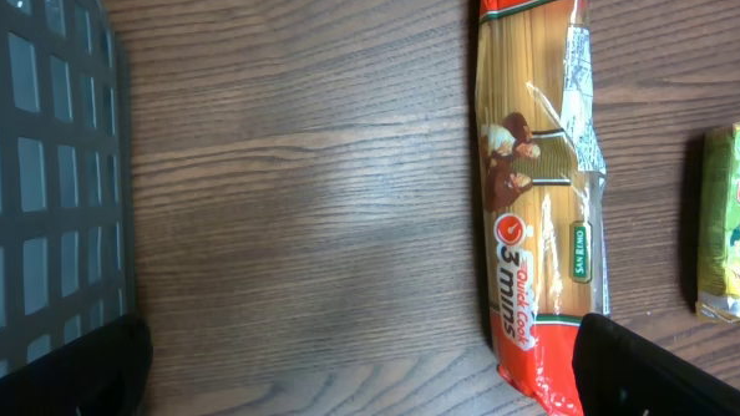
What is the Euclidean distance from the gripper fingertips to the pasta packet at x=543, y=162? [centimetres]

17.4 cm

How big is the gap between the gripper tips and the green packet at x=725, y=202? [centimetres]

28.2 cm

